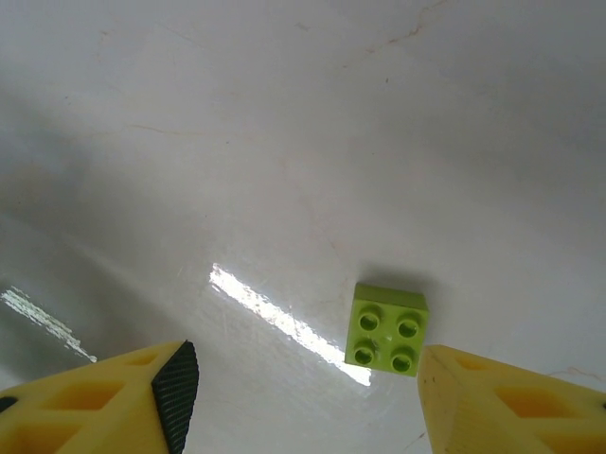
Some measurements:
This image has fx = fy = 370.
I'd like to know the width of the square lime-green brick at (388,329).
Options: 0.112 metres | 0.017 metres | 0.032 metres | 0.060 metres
0.032 metres
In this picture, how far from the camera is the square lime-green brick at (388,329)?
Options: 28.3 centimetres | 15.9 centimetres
15.9 centimetres
